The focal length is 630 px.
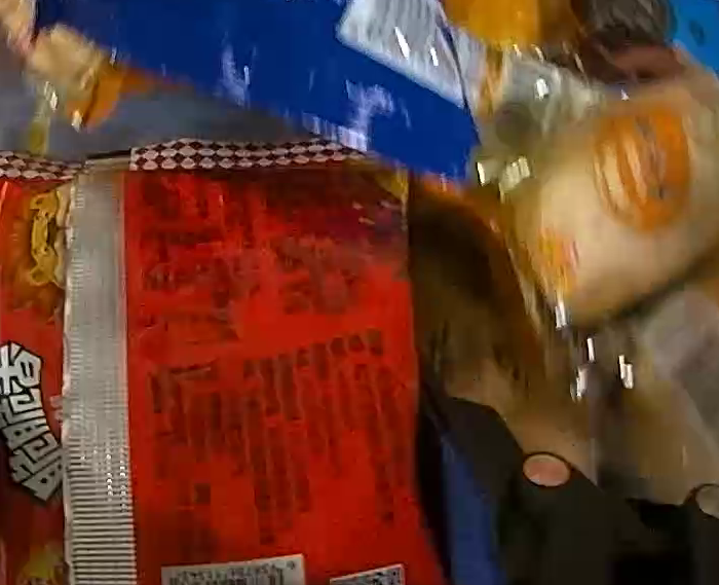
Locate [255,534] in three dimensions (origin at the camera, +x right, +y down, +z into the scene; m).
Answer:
(-0.013, 0.035, 0.087)

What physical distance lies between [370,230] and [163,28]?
48mm

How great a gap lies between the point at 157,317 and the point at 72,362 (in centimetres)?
1.5

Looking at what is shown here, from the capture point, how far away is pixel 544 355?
12.4 cm

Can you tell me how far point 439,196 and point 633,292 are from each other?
4.8cm

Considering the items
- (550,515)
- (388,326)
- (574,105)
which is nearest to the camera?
(550,515)

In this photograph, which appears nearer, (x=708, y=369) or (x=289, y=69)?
(x=289, y=69)

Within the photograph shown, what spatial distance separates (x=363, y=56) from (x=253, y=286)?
0.134ft

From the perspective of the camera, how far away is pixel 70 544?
0.259 feet

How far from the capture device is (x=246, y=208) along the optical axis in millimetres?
105

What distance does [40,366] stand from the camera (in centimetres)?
8.9

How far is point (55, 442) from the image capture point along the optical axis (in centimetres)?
8.6

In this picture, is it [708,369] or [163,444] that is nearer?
[163,444]

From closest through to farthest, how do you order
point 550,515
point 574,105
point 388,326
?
point 550,515 → point 388,326 → point 574,105

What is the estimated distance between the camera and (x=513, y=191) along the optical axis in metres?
0.129

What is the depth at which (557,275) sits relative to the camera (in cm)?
12.5

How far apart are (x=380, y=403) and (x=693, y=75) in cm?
12.7

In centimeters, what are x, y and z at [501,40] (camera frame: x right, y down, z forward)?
(4.0, -6.4, 15.6)

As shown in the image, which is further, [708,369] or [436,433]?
[708,369]

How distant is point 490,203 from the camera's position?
0.423 ft

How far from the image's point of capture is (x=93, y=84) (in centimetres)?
10.6

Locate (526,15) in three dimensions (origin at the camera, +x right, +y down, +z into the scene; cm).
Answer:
(5.0, -7.3, 16.0)
